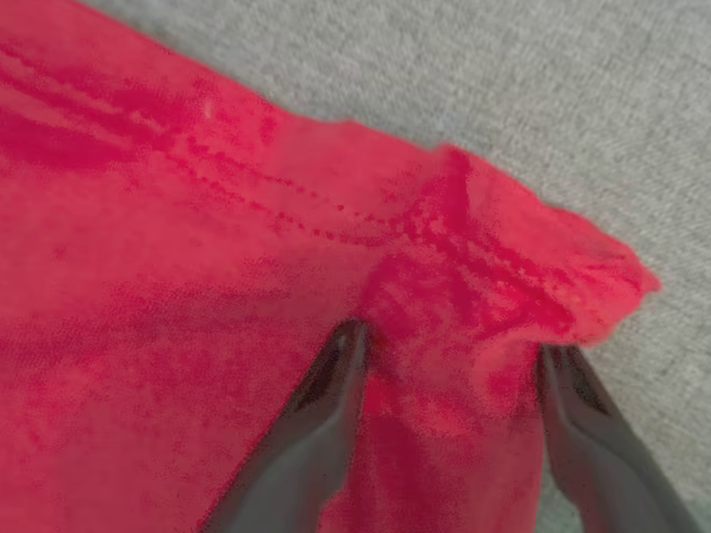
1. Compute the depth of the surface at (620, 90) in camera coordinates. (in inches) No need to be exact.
3
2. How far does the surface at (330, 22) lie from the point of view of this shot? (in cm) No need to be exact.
9
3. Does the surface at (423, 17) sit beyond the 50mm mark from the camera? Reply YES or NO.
YES
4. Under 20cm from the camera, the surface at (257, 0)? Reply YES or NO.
YES
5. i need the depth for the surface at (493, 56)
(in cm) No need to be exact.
9
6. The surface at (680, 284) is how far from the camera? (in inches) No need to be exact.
3
